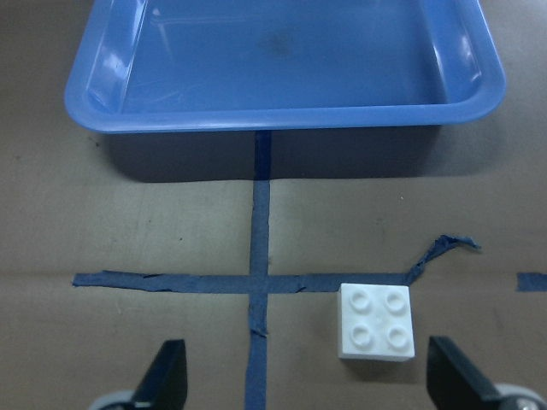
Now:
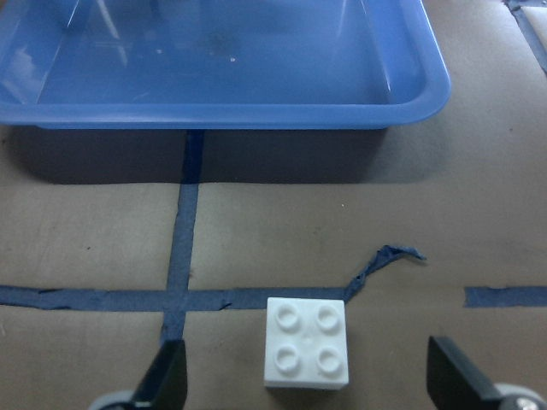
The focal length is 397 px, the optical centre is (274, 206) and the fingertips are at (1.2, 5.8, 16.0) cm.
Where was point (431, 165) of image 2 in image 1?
[485, 158]
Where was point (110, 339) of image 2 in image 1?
[207, 317]
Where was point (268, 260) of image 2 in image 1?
[336, 249]
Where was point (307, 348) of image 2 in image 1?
[378, 326]
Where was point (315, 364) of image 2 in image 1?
[386, 340]
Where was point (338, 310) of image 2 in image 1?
[405, 294]
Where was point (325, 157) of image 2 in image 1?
[384, 152]
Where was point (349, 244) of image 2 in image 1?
[408, 234]
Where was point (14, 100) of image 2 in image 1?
[104, 109]
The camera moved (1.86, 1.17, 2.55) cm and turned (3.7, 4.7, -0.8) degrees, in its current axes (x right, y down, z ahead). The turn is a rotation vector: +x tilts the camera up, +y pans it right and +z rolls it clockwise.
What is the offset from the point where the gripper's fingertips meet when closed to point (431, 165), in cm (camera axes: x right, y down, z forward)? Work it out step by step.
Match in image 1: (485, 158)
Lens distortion: small
Corrected for the turn = (485, 158) rotated by (-3.7, -4.7, 0.8) degrees = (444, 188)
Shift in y = 188 - 165 = 23 px
Pixels from centre = 188 - 206 = -18 px
Depth = (focal length * move down - pixels from centre * move ahead) / shift = (397 * 1.17 - (-18) * 2.55) / 23 = (464.49 - (-45.9)) / 23 = 510.39 / 23 = 22.2 cm
Right of the camera = (x - centre x) * depth / focal length = (431 - 274) * 22.2 / 397 = 8.8 cm
Down from the camera = (y - centre y) * depth / focal length = (165 - 206) * 22.2 / 397 = -2.3 cm
Offset = (right, down, depth) - fingertips = (8.8, -2.3, 22.2) - (1.2, 5.8, 16.0) = (7.6, -8.1, 6.2) cm
Would the fingertips close on that exact spot? no
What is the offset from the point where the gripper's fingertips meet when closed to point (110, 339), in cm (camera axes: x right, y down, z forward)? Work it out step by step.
Match in image 1: (207, 317)
Lens distortion: small
Corrected for the turn = (207, 317) rotated by (-3.7, -4.7, 0.8) degrees = (169, 346)
Shift in x = 169 - 110 = 59 px
Pixels from centre = 169 - 274 = -105 px
Depth = (focal length * move right - pixels from centre * move ahead) / shift = (397 * 1.86 - (-105) * 2.55) / 59 = (738.42 - (-267.75)) / 59 = 1006.17 / 59 = 17.1 cm
Right of the camera = (x - centre x) * depth / focal length = (110 - 274) * 17.1 / 397 = -7.1 cm
Down from the camera = (y - centre y) * depth / focal length = (339 - 206) * 17.1 / 397 = 5.7 cm
Offset = (right, down, depth) - fingertips = (-7.1, 5.7, 17.1) - (1.2, 5.8, 16.0) = (-8.3, -0.1, 1.1) cm
Would the fingertips close on that exact spot? no
